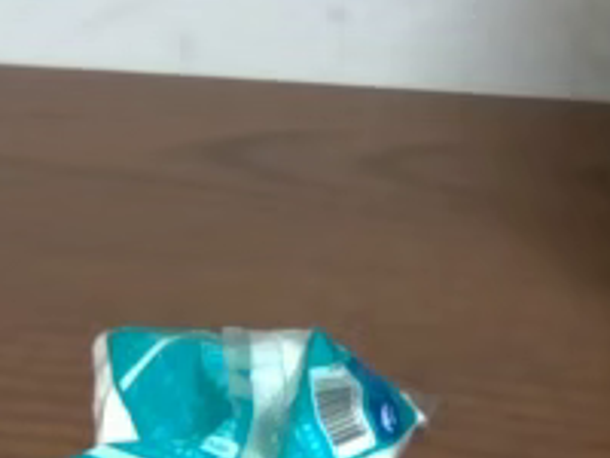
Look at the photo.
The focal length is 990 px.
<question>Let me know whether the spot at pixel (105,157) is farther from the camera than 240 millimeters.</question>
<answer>Yes</answer>
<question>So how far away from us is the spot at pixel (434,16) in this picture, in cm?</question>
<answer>59.7 centimeters</answer>
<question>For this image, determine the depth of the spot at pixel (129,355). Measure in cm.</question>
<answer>30.6 centimeters</answer>
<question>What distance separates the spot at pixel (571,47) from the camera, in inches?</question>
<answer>23.8 inches</answer>
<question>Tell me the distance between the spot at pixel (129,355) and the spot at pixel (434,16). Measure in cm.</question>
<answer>35.9 centimeters</answer>
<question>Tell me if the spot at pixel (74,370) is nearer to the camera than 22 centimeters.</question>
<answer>No</answer>
